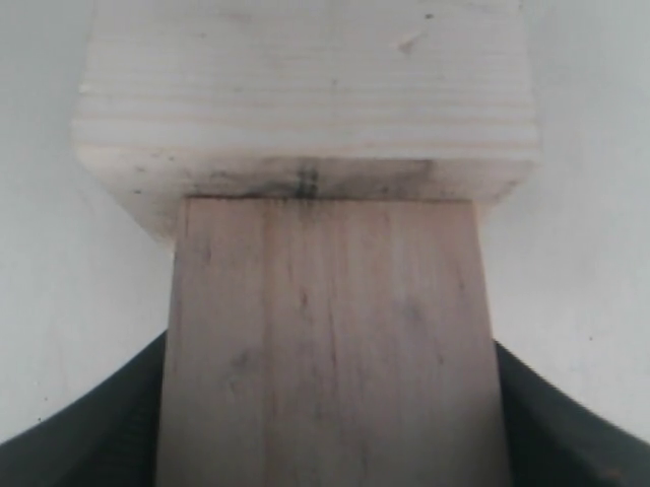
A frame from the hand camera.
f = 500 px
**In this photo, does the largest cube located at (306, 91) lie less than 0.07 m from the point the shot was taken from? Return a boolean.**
False

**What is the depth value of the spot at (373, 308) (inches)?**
3.3 in

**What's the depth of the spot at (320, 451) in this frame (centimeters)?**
7.6 cm

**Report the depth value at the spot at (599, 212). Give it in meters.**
0.162 m

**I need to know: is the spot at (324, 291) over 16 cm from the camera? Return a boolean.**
False

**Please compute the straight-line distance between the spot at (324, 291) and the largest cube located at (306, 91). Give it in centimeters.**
3.4 cm

